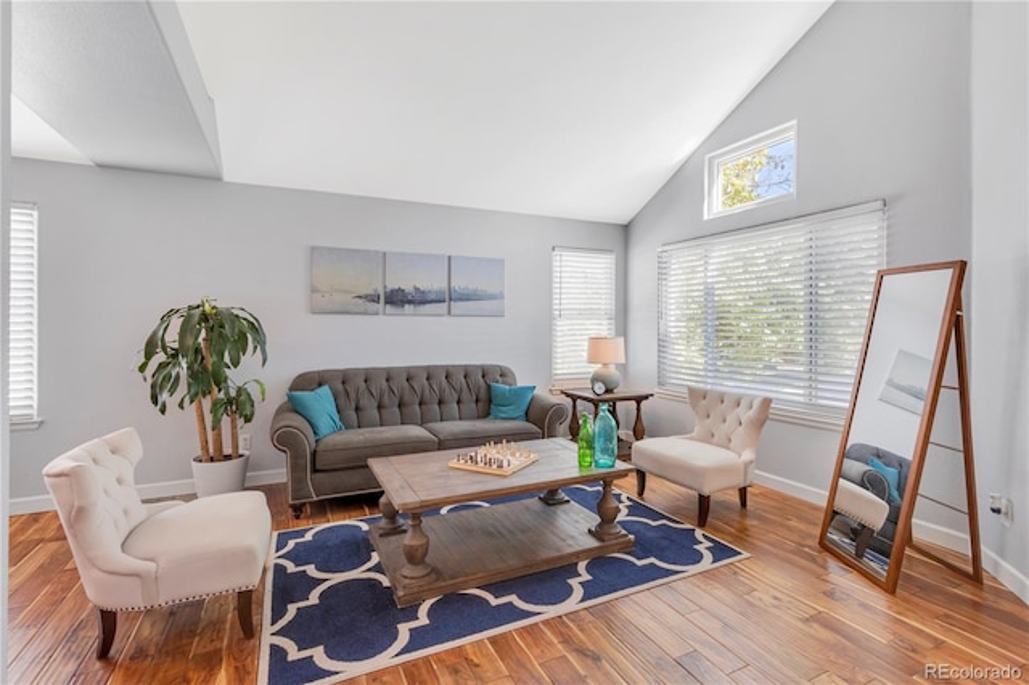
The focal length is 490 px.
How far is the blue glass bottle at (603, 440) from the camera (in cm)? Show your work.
Edge pixels: (605, 402), (605, 469)
True size ≈ 38.4 cm
Size in pixels = 469 - 402 = 67 px
Distance from the camera = focal length * true size / size in pixels = 490 * 38.4 / 67 = 280.8 cm
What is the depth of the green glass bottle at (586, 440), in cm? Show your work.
Edge pixels: (585, 412), (585, 468)
True size ≈ 32.5 cm
Size in pixels = 468 - 412 = 56 px
Distance from the camera = focal length * true size / size in pixels = 490 * 32.5 / 56 = 284.4 cm
